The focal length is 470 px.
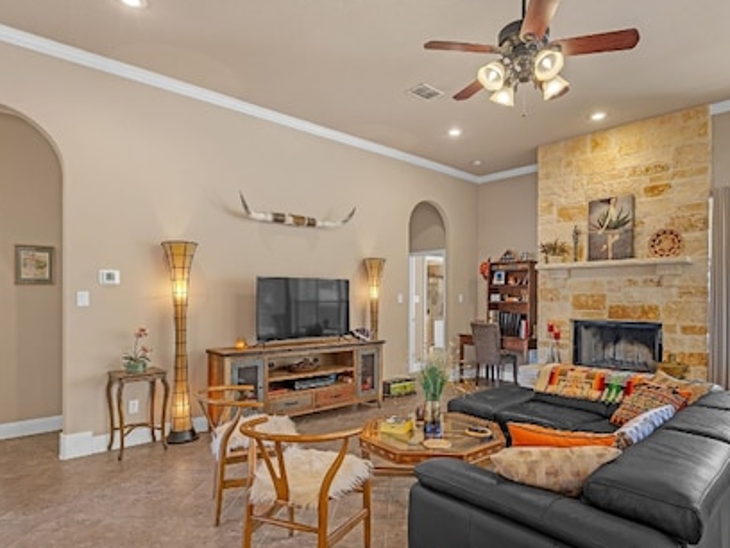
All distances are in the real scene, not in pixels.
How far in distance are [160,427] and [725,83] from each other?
608 centimetres

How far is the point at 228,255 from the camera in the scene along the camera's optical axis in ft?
16.3

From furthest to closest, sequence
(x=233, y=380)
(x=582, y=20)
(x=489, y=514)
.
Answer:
(x=233, y=380) > (x=582, y=20) > (x=489, y=514)

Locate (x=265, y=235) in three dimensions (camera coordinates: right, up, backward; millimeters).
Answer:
(-1056, 414, -5235)

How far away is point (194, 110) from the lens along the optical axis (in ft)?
15.5

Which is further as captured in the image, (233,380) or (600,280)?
(600,280)

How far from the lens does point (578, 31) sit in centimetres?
339

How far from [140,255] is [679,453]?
14.1ft

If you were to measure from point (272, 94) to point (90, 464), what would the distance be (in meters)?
3.60

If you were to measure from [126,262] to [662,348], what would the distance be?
216 inches

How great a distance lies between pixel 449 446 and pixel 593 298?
3.62m

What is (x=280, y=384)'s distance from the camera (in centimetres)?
502

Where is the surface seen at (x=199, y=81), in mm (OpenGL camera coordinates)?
(-1511, 1782, -4547)

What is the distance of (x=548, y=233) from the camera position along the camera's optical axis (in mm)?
5951

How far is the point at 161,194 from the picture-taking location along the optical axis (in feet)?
14.9

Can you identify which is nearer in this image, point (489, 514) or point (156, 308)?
point (489, 514)

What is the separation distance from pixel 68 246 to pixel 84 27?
166 centimetres

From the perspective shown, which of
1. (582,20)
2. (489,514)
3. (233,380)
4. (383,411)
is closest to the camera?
(489,514)

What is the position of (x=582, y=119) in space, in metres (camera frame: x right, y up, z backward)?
(2.46, 1.74, -5.10)

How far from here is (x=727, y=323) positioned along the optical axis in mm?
4386

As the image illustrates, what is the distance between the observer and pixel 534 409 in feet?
11.6

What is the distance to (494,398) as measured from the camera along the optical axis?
3.76 m
